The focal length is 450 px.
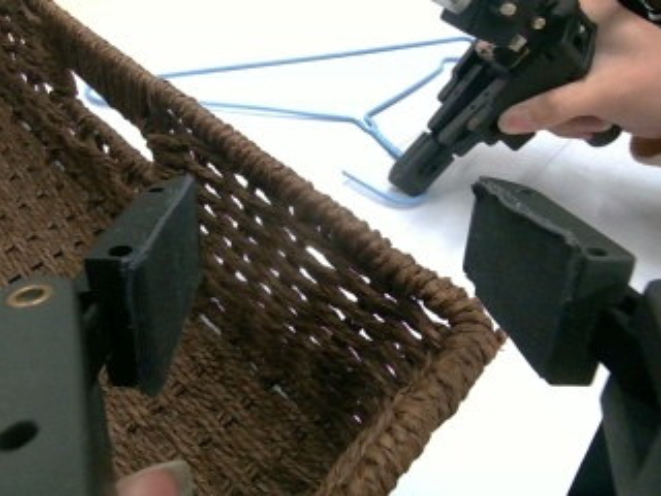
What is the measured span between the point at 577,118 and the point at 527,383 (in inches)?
6.53

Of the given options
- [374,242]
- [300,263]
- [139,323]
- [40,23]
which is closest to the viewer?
[139,323]

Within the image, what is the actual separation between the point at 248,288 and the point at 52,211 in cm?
15.3

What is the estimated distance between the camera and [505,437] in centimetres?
22.2

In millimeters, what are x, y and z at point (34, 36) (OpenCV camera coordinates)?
(-149, -106, 215)

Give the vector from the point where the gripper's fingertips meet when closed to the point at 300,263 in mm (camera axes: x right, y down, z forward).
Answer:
(-9, 10, 46)

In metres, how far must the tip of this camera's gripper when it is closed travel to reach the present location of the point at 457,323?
0.040

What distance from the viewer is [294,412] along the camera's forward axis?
0.207m

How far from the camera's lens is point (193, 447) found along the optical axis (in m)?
0.188

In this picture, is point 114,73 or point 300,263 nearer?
point 300,263

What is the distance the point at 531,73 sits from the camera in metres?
0.253

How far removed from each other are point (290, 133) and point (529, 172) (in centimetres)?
19.2

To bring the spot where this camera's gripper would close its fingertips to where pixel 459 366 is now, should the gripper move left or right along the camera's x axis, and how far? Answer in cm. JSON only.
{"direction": "right", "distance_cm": 3.1}

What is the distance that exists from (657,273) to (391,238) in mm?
186

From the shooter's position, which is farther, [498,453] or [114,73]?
[498,453]

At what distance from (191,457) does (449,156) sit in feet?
0.767

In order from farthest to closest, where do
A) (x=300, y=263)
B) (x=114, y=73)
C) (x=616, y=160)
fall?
(x=616, y=160)
(x=114, y=73)
(x=300, y=263)

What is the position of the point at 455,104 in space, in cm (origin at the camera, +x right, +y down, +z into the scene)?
(8.2, -9.5, 30.0)

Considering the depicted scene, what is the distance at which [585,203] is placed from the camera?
34.9 centimetres

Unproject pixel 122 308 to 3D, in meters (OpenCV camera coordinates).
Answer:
(-0.037, 0.011, 0.077)

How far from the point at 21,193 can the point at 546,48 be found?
31.0 centimetres

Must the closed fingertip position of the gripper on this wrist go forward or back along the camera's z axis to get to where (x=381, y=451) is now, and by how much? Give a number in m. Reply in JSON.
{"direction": "back", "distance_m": 0.019}

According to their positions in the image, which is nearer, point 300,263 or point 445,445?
point 300,263

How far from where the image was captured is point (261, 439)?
19.6 cm

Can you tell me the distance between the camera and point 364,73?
16.40 inches

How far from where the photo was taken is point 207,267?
0.644 ft

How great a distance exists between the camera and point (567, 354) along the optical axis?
0.084 metres
